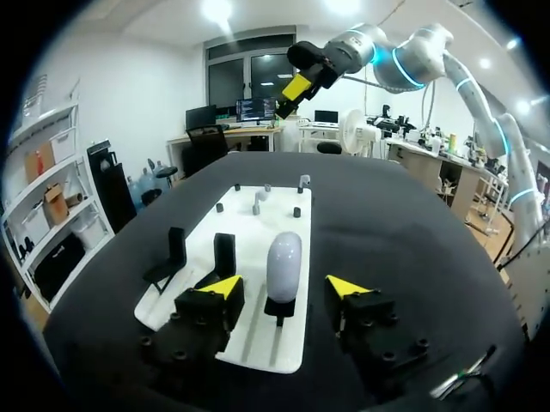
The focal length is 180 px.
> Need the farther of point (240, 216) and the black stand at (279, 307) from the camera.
point (240, 216)
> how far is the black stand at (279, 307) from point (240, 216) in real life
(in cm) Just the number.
17.0
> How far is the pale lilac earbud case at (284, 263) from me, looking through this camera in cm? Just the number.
11.2
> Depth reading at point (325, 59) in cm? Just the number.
20.5
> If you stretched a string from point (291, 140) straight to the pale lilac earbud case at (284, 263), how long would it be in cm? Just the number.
273.7
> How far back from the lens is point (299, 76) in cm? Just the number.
20.8
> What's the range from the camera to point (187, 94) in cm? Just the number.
233.4
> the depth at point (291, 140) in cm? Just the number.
261.6
